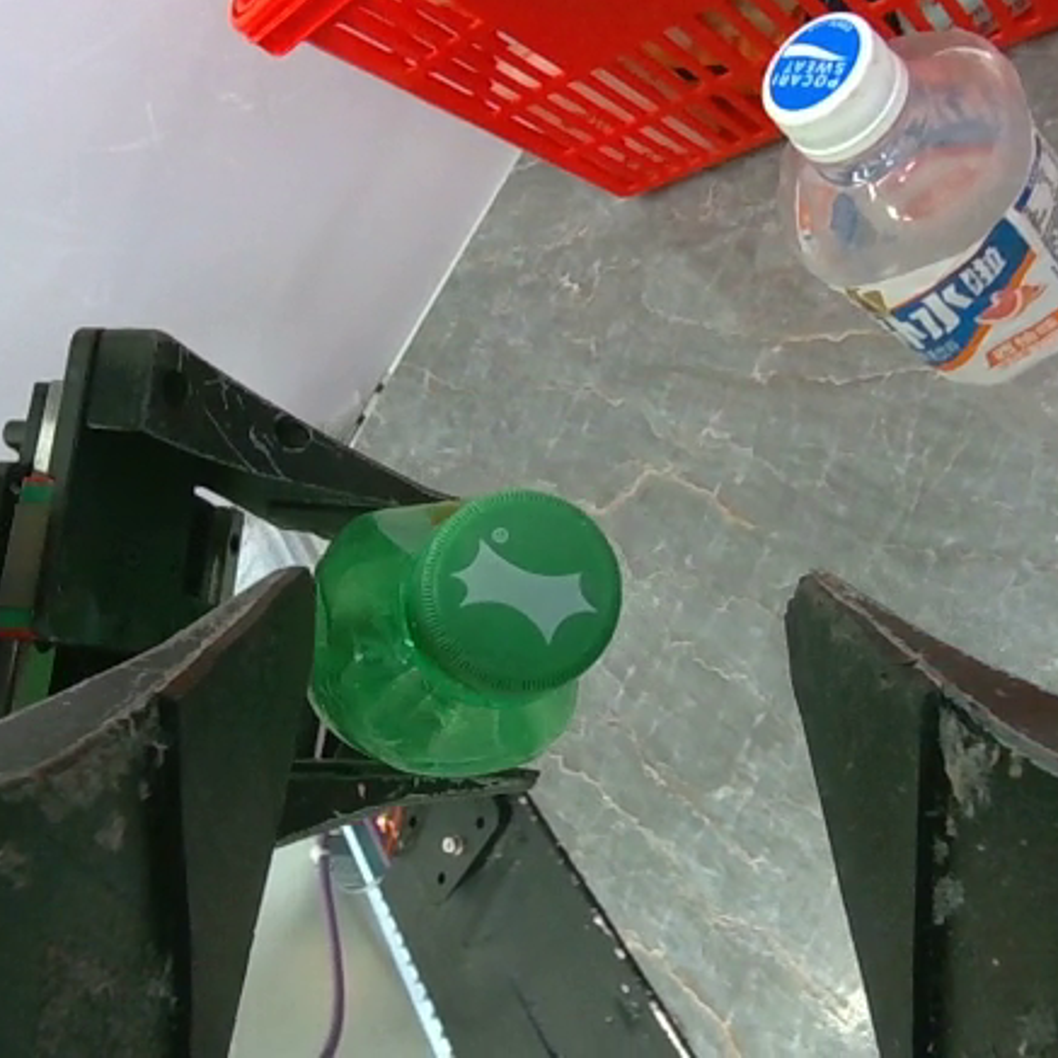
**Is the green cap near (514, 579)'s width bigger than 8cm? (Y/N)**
N

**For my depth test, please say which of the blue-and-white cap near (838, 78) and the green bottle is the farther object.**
the blue-and-white cap

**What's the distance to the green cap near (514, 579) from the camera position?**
roughly 13.9cm

